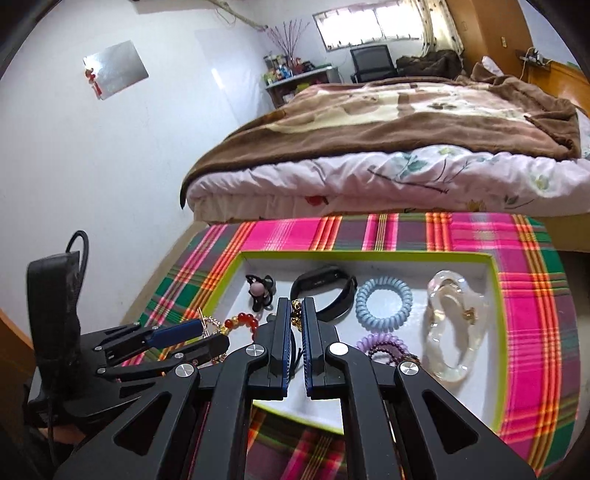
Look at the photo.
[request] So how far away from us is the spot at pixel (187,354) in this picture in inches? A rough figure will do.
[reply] 5 inches
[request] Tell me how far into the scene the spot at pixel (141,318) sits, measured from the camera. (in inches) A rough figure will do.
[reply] 12 inches
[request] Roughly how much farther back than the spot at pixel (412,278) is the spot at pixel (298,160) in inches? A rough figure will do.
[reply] 17 inches
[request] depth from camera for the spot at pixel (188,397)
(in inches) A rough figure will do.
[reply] 2 inches
